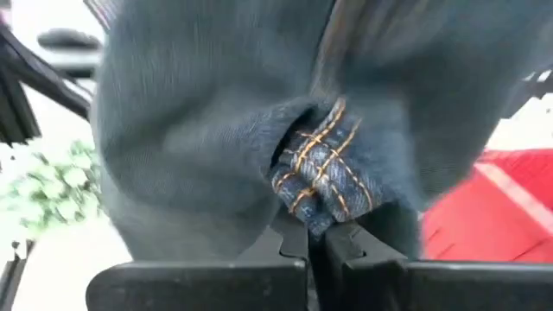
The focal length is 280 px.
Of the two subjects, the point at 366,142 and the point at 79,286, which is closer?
the point at 366,142

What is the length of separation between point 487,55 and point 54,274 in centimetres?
51.0

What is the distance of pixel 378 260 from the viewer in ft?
0.19

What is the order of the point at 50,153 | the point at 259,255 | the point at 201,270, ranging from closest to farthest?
1. the point at 201,270
2. the point at 259,255
3. the point at 50,153

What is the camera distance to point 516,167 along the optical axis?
1.735ft

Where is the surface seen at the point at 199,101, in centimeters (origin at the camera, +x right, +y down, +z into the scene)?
(-2.9, -2.1, 10.4)

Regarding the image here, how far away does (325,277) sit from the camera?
75mm

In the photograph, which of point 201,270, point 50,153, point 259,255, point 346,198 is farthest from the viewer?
point 50,153

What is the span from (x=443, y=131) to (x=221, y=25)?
0.289 feet

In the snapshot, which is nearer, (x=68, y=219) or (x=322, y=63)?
(x=322, y=63)

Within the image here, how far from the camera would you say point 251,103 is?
3.97 inches

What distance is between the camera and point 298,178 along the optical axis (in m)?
0.09

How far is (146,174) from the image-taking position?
11.7cm

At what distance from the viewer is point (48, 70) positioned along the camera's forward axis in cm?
39.2

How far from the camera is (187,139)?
10.8 centimetres

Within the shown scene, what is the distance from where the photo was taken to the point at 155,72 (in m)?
0.10

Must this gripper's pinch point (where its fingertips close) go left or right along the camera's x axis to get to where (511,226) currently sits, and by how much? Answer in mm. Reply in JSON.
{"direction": "right", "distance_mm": 311}

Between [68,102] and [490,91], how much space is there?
19.11 inches

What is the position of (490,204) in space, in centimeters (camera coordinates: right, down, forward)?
(31.2, 7.0, 41.0)

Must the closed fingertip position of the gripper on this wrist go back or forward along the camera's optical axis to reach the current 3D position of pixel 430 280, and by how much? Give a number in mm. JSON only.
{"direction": "back", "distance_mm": 74}

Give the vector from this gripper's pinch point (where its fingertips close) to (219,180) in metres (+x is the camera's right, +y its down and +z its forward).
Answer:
(-0.034, -0.009, 0.003)

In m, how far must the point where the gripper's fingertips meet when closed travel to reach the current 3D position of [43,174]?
0.38

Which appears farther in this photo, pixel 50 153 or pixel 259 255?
pixel 50 153

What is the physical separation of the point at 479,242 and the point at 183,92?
1.653ft

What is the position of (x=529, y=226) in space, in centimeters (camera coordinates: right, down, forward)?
(32.7, 9.1, 36.2)

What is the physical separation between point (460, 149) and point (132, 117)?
0.413 feet

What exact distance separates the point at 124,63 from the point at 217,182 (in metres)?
0.06
